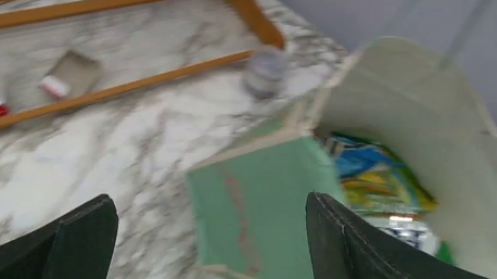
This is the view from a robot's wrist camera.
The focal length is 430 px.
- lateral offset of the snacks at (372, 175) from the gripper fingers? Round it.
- right: 14 cm
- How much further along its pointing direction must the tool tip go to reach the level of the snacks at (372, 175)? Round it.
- 16 cm
